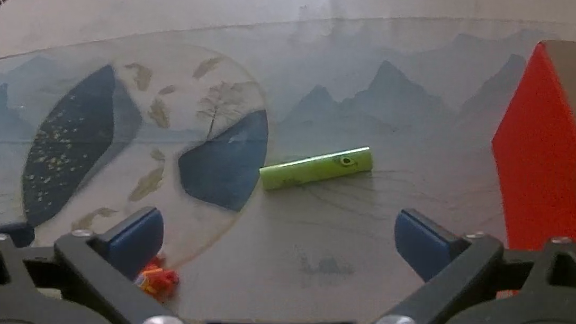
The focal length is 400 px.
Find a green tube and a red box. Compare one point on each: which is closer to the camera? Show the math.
Green tube: at (316, 169), depth ≈ 27.5 cm
Red box: at (549, 168), depth ≈ 18.4 cm
Depths: 18.4 < 27.5
Closer to the camera: red box
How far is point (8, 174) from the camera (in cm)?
32.4
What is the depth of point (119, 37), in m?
0.423
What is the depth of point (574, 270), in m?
0.067
